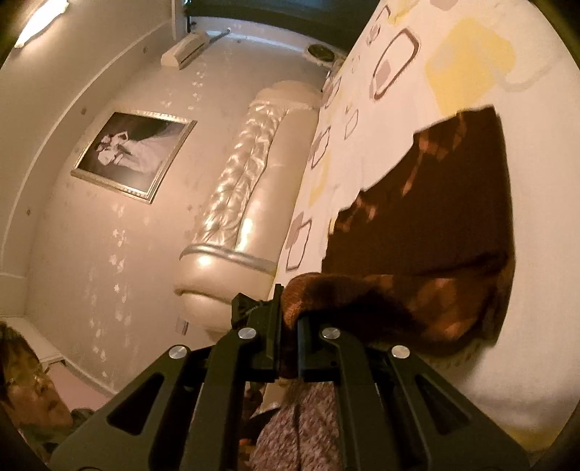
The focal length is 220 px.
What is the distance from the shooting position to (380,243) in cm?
32.5

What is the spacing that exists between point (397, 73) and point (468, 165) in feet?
1.307

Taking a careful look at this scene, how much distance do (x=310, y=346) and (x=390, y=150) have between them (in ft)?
1.344

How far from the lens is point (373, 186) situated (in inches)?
15.90

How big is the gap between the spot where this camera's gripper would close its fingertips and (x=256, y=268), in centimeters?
106.1

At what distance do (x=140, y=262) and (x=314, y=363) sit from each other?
1.691 m

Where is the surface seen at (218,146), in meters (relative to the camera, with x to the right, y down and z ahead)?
(-0.588, -0.715, 1.678)

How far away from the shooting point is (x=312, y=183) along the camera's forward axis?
1050 millimetres

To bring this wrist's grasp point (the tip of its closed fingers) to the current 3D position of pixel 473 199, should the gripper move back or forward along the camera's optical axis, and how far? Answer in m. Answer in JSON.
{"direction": "forward", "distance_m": 0.034}

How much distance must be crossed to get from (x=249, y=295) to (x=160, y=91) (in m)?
2.252

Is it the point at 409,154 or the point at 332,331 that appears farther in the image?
the point at 409,154

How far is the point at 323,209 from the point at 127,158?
1779 mm

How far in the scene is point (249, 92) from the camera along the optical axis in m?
1.888

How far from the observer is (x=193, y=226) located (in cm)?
150.2

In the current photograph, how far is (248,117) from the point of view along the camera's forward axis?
159.0cm

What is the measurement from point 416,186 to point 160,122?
2143mm

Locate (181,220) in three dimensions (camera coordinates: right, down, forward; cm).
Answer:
(-78.9, -9.5, 149.1)

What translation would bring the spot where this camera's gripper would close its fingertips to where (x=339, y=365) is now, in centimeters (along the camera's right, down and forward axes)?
(1.5, 0.8, -6.6)

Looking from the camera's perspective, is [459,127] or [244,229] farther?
[244,229]

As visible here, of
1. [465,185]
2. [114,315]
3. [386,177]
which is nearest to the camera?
[465,185]

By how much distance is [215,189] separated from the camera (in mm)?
1393

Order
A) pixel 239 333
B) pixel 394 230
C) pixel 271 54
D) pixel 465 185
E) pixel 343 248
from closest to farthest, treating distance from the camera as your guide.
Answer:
pixel 239 333 < pixel 465 185 < pixel 394 230 < pixel 343 248 < pixel 271 54

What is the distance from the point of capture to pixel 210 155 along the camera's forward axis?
5.404ft

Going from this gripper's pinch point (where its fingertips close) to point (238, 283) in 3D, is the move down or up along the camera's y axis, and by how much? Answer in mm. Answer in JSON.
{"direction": "down", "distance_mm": 230}

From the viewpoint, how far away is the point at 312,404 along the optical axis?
352mm

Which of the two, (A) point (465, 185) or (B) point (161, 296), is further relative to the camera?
(B) point (161, 296)

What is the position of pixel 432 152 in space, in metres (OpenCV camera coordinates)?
(0.194, -0.110, 0.242)
